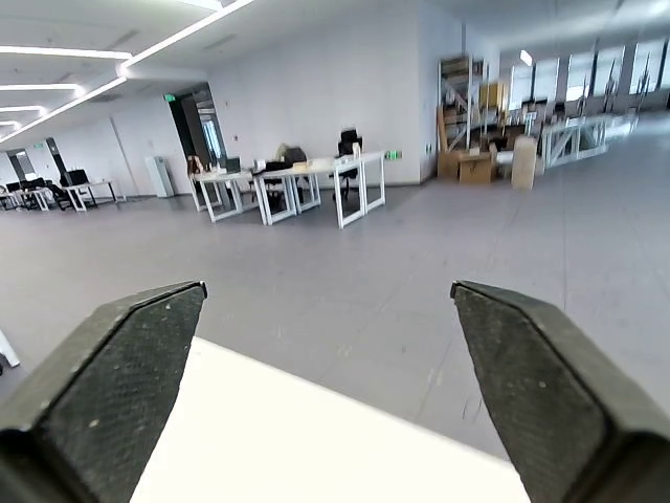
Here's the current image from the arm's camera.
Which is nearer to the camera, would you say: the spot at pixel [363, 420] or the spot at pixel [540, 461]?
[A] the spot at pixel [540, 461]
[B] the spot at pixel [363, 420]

A

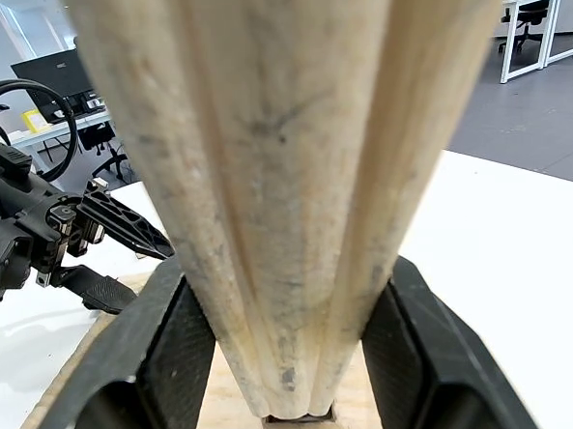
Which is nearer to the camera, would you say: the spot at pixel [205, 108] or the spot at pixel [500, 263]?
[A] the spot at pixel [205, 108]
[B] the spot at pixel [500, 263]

A

